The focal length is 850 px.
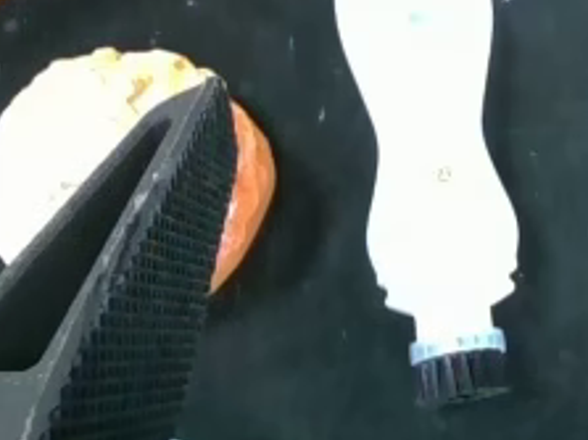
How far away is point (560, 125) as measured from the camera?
270 millimetres

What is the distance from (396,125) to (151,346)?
0.155 metres

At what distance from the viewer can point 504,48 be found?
0.917 ft

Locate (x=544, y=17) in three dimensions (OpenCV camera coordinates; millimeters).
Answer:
(86, -70, 281)

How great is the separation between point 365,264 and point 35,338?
181 mm

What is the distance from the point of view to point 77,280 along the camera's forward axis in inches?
3.72

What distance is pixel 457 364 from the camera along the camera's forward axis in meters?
0.228

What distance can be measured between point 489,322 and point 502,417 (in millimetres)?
33

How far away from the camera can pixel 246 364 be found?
0.855 feet

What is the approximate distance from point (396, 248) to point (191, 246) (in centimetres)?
12.9

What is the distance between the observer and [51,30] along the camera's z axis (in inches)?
11.59

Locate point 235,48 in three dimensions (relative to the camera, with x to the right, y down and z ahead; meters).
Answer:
(-0.018, -0.057, 0.288)

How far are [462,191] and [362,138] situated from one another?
2.03 inches

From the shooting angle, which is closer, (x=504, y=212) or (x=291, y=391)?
(x=504, y=212)

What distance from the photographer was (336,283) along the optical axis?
0.264 metres

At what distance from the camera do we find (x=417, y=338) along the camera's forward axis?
235mm

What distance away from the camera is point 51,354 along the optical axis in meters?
0.084

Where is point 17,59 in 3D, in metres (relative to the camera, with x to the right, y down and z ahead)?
(-0.086, -0.052, 0.292)

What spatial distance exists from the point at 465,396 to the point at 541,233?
6.0 centimetres
